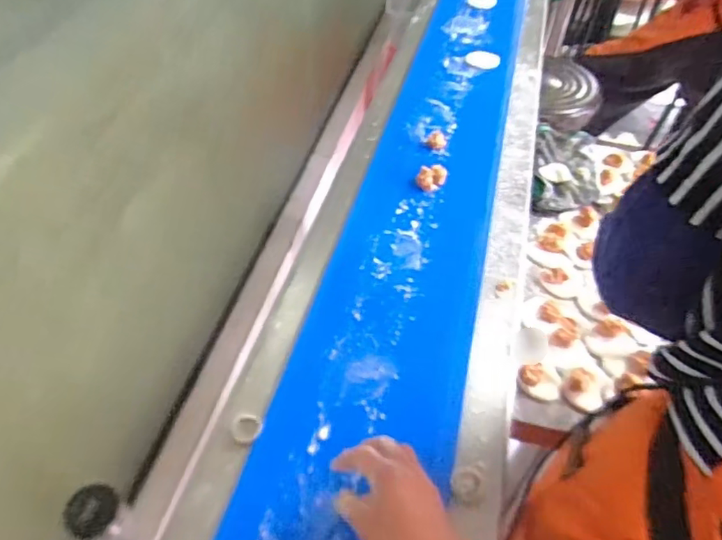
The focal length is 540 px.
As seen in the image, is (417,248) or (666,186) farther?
(417,248)

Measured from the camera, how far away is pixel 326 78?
139.9 cm

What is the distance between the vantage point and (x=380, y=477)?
0.391m

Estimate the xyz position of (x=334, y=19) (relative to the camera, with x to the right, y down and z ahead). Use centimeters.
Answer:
(-6.4, -60.0, 128.8)

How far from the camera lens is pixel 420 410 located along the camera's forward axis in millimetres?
538

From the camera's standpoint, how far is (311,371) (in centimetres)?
56.5

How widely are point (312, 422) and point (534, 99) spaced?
0.654m

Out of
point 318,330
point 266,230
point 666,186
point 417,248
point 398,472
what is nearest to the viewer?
point 666,186

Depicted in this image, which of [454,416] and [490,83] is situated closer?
[454,416]

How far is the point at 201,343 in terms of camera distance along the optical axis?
96.0 cm

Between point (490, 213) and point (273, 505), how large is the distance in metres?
0.445

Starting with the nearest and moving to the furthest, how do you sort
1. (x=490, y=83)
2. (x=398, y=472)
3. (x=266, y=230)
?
(x=398, y=472) → (x=490, y=83) → (x=266, y=230)

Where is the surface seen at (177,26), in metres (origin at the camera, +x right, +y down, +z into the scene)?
(-0.250, -0.332, 0.732)

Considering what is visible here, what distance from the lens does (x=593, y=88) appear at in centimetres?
114.3

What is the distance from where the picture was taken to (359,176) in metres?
0.779

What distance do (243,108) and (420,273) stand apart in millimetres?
484

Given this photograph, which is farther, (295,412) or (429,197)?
(429,197)

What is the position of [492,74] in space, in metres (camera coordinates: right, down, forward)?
(0.222, -0.331, 0.911)

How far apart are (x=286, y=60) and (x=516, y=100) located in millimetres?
454

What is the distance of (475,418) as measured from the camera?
527mm

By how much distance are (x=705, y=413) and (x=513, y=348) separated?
0.846 ft

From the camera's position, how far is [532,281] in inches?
27.54

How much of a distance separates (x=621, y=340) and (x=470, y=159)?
32.0cm
